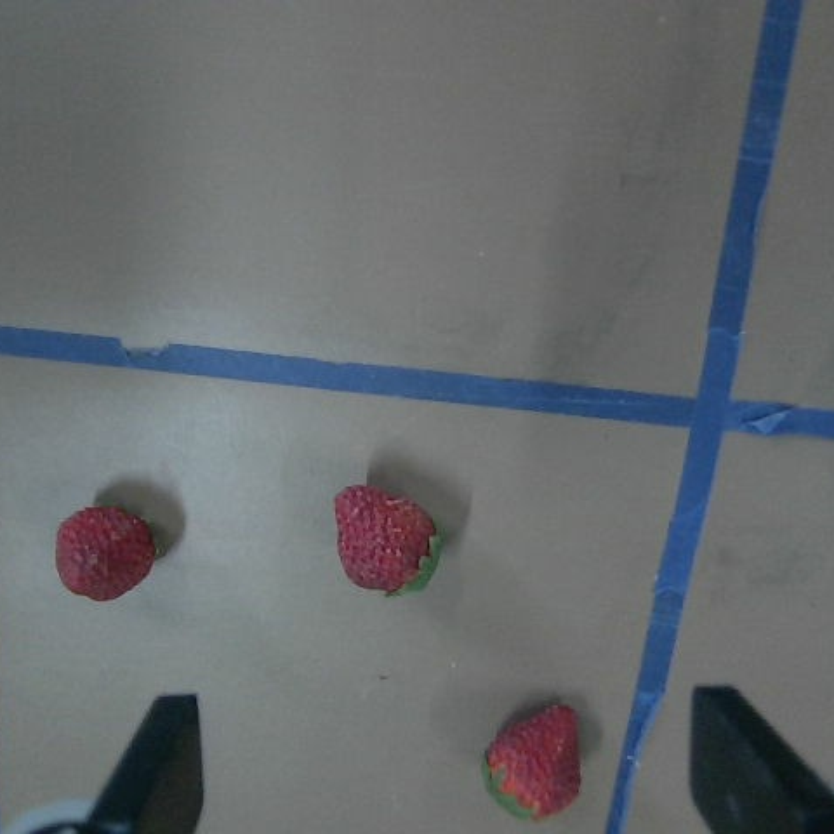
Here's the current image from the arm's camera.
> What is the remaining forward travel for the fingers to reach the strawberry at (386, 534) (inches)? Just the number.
3
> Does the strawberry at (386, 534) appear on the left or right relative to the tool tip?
left
